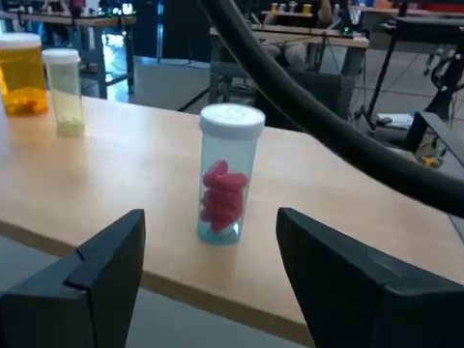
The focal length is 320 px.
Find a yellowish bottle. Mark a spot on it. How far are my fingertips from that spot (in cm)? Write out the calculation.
Where the fingertips would meet: at (219, 226), depth ≈ 10.9 cm
Yellowish bottle: at (64, 91), depth ≈ 24.4 cm
Forward = object depth - fingertip depth = 24.4 - 10.9 = 13.5 cm
Right of the fingertips ≈ -10.7 cm
Down from the fingertips ≈ -8.2 cm
Total distance = √(forward² + right² + down²) = √(13.5² + (-10.7)² + (-8.2)²) = 19.1 cm
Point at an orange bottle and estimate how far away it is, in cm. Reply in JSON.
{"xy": [17, 73], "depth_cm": 26.7}
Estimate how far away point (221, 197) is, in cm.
13.7
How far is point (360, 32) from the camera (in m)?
2.55
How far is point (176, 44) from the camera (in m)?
4.75
